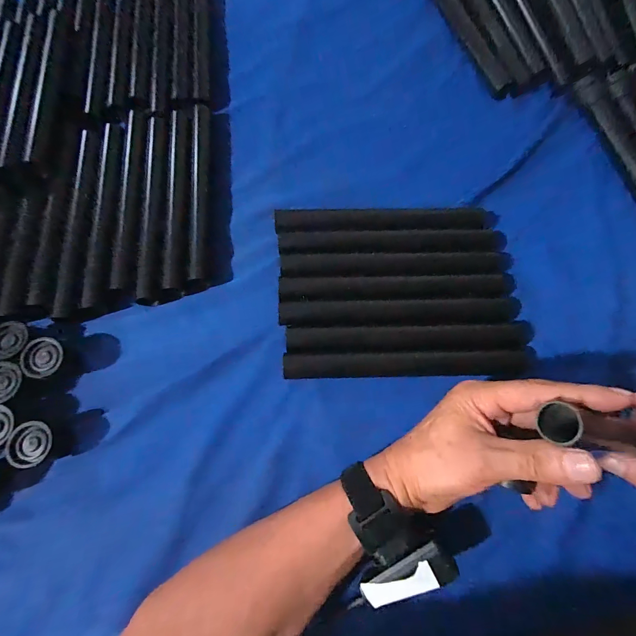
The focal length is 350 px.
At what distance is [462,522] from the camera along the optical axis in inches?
11.51

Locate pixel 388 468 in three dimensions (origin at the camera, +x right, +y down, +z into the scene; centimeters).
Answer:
(5.1, 10.9, 25.1)

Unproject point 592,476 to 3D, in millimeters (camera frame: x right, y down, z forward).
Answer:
(150, 87, 190)

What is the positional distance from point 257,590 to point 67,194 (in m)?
0.406

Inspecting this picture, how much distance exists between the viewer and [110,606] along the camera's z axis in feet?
0.923

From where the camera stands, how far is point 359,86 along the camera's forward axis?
432 millimetres

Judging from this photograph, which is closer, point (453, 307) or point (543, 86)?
point (453, 307)

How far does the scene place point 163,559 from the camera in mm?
288

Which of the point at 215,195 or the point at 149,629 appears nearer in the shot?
the point at 149,629

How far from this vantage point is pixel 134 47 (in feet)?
1.450

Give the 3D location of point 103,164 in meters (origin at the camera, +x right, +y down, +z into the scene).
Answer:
(-0.239, -0.170, 0.385)

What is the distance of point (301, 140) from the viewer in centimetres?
41.8

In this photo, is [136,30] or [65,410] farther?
[136,30]

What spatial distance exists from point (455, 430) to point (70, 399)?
0.327 metres

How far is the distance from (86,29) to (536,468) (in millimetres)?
667

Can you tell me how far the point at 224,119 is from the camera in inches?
16.32

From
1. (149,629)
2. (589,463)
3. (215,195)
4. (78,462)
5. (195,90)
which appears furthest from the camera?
(195,90)

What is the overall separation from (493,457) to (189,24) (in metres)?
0.592

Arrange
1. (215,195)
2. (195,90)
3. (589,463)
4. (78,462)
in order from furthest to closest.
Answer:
1. (195,90)
2. (215,195)
3. (78,462)
4. (589,463)

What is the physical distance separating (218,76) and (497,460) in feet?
1.659

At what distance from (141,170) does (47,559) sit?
380 mm

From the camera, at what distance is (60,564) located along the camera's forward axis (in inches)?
11.53

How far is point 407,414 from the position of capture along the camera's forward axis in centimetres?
33.0
